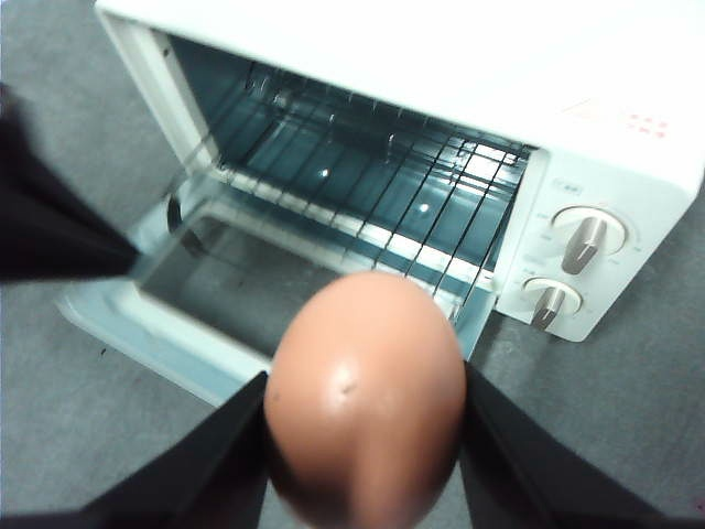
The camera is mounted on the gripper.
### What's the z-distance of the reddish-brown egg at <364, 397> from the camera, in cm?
Maybe 8.4 cm.

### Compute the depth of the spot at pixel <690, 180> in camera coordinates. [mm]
Roughly 214 mm from the viewpoint.

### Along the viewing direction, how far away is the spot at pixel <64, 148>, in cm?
The spot at pixel <64, 148> sits about 53.8 cm away.

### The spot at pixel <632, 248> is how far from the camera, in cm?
About 25.5 cm.

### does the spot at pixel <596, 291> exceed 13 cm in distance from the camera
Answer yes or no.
yes

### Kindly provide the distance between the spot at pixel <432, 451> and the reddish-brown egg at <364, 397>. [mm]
It's about 16 mm.

